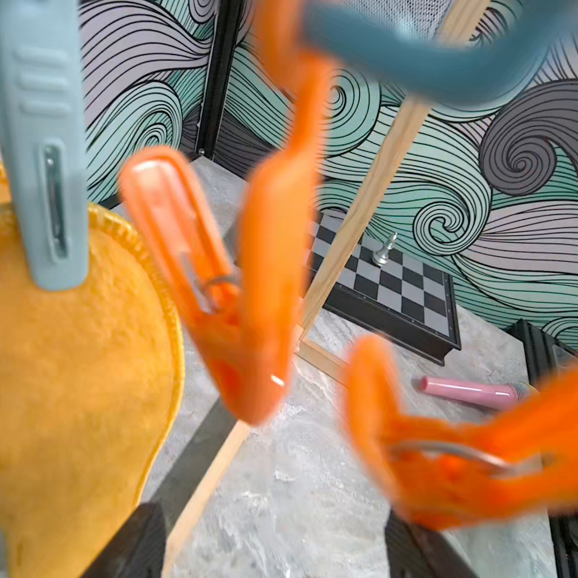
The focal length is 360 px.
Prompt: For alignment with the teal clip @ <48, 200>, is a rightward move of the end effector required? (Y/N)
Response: N

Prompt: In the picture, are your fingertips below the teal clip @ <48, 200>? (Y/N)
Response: Y

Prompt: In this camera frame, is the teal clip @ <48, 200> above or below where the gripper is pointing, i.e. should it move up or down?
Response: up

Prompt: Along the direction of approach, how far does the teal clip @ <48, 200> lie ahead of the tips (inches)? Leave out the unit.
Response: 1.4

